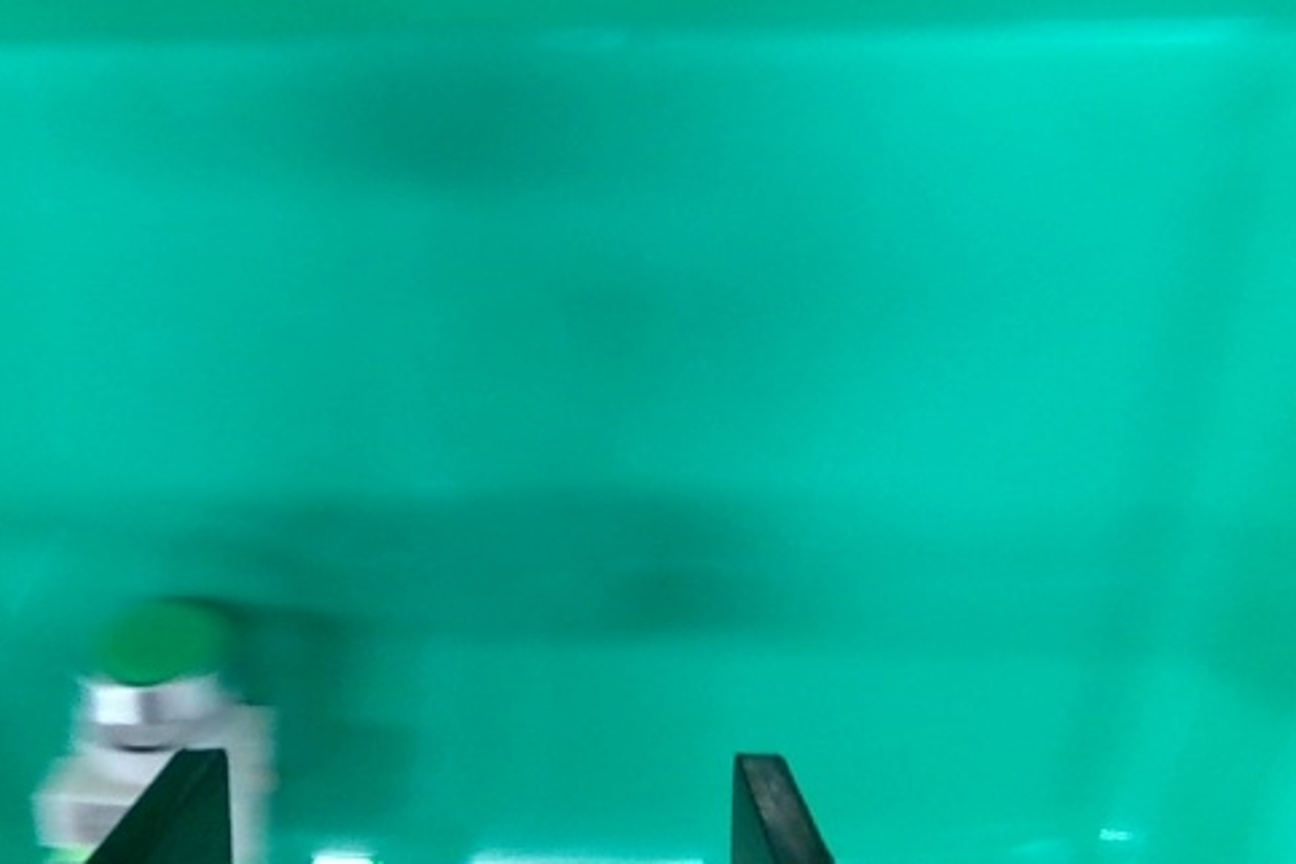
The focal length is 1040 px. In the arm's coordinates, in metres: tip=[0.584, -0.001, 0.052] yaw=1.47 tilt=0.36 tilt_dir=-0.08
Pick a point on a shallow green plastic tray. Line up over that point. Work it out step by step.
Shallow green plastic tray: at (567, 226)
Going straight down, the gripper lands at: (493, 571)
Gap right in the picture ≈ 0.017 m
Gap up in the picture ≈ 0.073 m
Picture right, in the arm's axes = (cos(yaw), sin(yaw)) = (cos(1.47), sin(1.47)) = (0.101, 0.995)
Picture up, in the arm's axes = (-sin(yaw), cos(yaw)) = (-0.995, 0.101)
Move = gap right * picture right + gap up * picture up = 0.017 * (0.101, 0.995) + 0.073 * (-0.995, 0.101) = (-0.071, 0.024) m
Goal = tip + move = (0.584, -0.001) + (-0.071, 0.024) = (0.513, 0.023) m
Length of the move = sqrt((-0.071)^2 + 0.024^2) = 0.075 m
Lined up before moving (within 0.02 m)? 0.075 >= 0.02, so no
